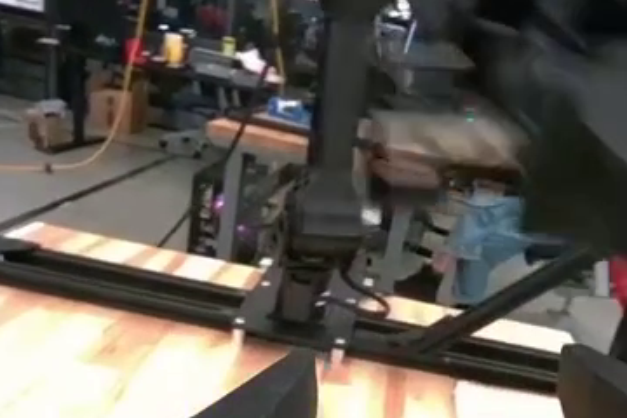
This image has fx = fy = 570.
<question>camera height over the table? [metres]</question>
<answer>0.322 metres</answer>
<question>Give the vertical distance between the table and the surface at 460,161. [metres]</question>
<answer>0.285 metres</answer>
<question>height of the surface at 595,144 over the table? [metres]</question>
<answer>0.304 metres</answer>
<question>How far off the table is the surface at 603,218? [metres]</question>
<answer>0.284 metres</answer>
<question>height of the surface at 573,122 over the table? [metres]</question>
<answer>0.308 metres</answer>
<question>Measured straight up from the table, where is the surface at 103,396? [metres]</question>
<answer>0.000 metres</answer>
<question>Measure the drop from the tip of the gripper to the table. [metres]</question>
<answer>0.264 metres</answer>
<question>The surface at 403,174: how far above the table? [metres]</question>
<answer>0.275 metres</answer>
